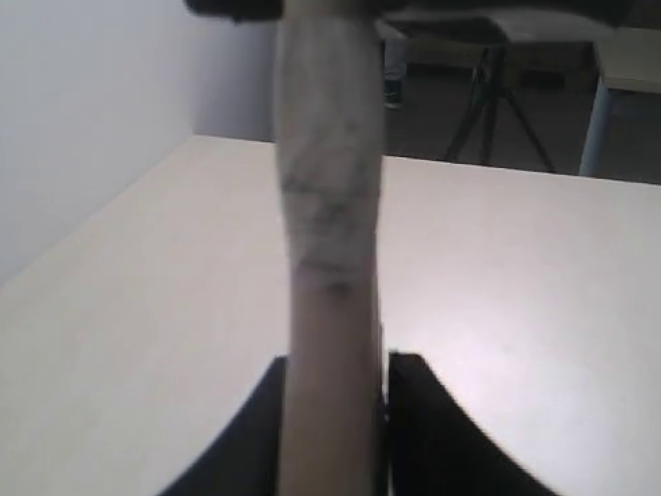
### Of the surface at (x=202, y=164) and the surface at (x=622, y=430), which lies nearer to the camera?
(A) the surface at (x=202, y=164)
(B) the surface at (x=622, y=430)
B

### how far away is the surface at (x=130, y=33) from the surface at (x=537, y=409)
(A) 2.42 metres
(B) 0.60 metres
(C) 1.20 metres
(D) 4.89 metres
B

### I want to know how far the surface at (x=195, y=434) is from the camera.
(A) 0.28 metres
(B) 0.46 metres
B

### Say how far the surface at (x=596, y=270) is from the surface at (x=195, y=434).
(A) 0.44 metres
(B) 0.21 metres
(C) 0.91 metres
A

